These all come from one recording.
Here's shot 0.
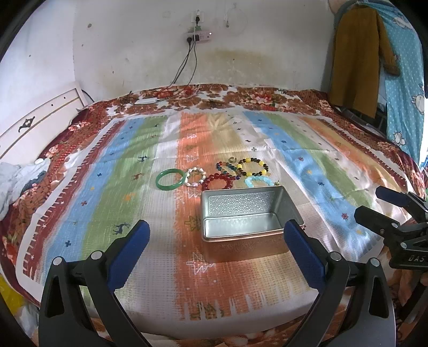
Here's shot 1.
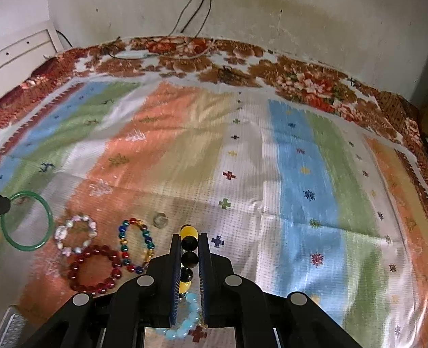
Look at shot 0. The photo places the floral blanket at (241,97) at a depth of 0.940 metres.
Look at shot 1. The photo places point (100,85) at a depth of 0.550 metres.
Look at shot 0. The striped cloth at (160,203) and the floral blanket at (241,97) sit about 0.872 metres from each other.
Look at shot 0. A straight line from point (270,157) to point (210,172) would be 0.190 metres long.
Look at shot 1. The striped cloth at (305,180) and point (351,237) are 0.128 metres apart.
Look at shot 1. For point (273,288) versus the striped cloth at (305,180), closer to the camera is point (273,288).
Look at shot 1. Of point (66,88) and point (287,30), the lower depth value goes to point (66,88).
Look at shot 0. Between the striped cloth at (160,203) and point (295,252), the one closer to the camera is point (295,252).
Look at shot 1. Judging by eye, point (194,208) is 0.277 metres from the camera.
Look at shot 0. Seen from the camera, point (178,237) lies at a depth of 0.252 metres.
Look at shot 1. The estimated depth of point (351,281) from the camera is 0.222 metres.
